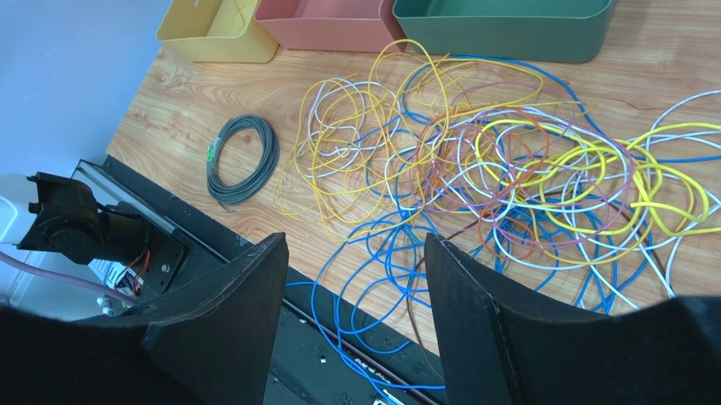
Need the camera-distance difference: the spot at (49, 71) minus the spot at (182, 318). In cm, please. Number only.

55.1

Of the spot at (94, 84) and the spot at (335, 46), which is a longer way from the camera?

spot at (94, 84)

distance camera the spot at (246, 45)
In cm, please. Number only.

48.3

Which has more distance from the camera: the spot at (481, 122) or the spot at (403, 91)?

spot at (403, 91)

